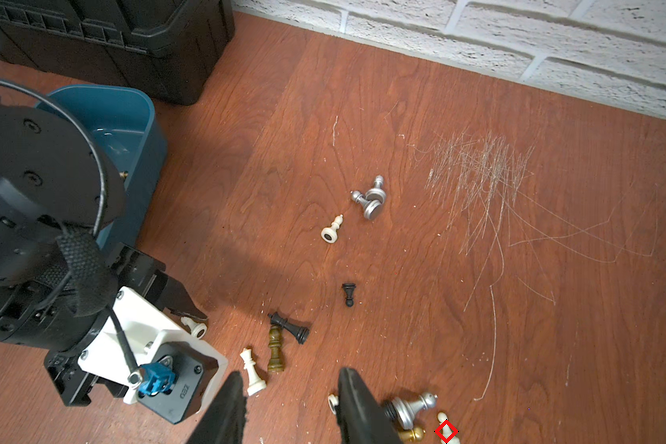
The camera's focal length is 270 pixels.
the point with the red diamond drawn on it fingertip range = 24.0 centimetres
